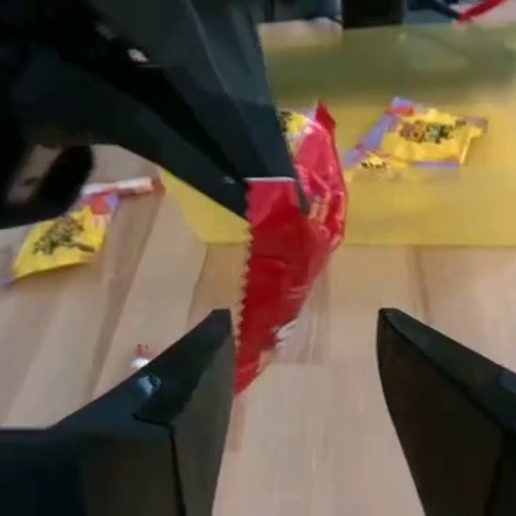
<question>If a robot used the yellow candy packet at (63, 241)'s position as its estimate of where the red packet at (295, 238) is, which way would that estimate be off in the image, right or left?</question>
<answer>left</answer>
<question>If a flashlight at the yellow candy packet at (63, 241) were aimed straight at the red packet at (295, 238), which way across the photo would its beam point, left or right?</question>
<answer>right</answer>
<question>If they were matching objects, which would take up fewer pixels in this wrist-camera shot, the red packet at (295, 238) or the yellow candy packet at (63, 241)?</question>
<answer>the yellow candy packet</answer>
